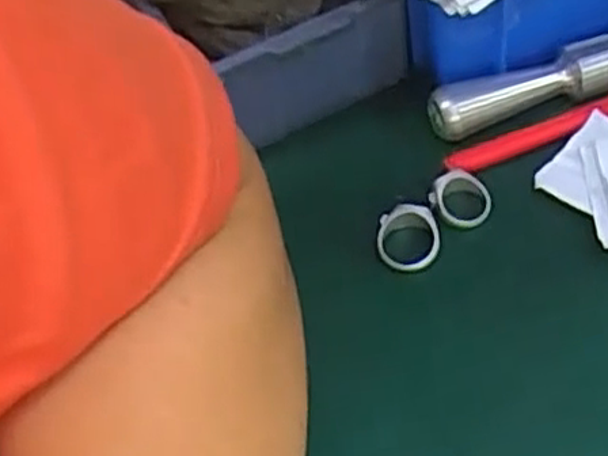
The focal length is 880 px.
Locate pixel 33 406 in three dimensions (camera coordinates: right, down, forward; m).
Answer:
(-0.067, 0.045, 0.231)

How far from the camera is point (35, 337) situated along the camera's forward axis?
214mm

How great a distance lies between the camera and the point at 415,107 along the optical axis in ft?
1.22

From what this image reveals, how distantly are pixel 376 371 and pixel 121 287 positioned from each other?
117 millimetres

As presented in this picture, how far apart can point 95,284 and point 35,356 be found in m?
0.02

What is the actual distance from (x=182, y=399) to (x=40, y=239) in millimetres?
59

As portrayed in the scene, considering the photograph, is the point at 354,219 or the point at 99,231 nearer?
the point at 99,231

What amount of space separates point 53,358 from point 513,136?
203 mm

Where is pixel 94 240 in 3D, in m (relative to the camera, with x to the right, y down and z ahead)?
(-0.047, 0.003, 0.208)

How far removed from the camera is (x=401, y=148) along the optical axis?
0.36 metres

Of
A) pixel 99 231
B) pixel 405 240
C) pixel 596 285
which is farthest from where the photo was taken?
pixel 405 240

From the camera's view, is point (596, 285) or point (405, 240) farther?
point (405, 240)

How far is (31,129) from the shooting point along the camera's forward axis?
0.613 ft

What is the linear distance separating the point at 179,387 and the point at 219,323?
20mm

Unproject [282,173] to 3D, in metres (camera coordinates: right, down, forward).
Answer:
(-0.008, -0.023, 0.368)

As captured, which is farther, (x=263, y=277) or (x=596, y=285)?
(x=596, y=285)

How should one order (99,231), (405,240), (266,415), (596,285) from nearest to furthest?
(99,231) < (266,415) < (596,285) < (405,240)

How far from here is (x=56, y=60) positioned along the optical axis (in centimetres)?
19.0

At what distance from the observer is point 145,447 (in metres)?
0.22

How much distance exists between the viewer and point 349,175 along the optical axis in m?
0.36

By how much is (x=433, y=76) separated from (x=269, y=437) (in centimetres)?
18.7

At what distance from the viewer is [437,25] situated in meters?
0.35

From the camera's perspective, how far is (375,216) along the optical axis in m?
0.34
